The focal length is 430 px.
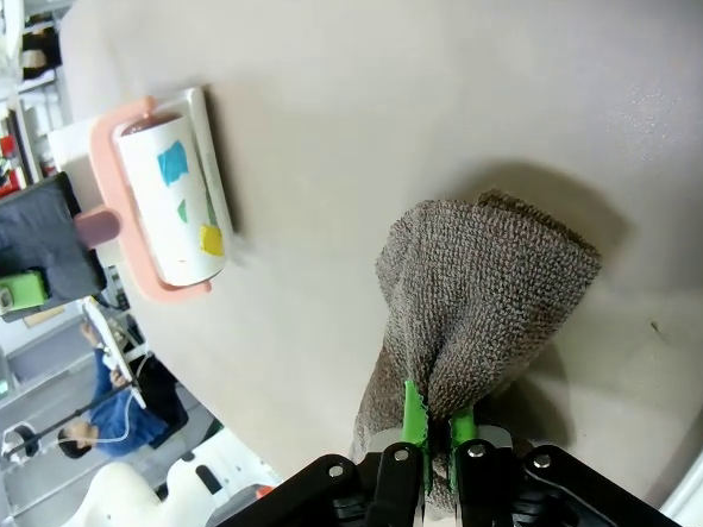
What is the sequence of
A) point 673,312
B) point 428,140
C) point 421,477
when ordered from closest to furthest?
point 421,477 < point 673,312 < point 428,140

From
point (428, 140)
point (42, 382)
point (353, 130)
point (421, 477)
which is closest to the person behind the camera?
point (421, 477)

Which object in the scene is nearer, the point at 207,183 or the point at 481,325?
the point at 481,325

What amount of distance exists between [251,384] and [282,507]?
33.2 cm

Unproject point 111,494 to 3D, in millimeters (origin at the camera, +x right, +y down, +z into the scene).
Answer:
(-430, 407, 613)

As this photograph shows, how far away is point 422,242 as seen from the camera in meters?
0.133

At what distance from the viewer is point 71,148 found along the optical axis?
0.749ft

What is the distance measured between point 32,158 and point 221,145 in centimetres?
173.8

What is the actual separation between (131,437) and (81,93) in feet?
7.996

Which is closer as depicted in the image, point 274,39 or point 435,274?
point 435,274

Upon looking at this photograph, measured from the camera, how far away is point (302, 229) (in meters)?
0.234

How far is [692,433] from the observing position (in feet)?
0.377

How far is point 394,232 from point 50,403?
197.97 inches

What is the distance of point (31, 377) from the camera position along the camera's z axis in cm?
404.7

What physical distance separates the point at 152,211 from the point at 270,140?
79mm

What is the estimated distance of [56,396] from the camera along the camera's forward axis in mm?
3809

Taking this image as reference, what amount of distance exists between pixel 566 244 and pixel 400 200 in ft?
0.264

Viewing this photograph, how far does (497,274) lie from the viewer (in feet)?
0.379

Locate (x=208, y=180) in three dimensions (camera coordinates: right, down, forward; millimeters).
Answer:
(-88, -52, 257)

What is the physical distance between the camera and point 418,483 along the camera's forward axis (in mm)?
87

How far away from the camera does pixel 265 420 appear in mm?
418

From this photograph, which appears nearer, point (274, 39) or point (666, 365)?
point (666, 365)

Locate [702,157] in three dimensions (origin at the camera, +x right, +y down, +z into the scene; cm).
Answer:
(9.6, -3.0, 8.9)
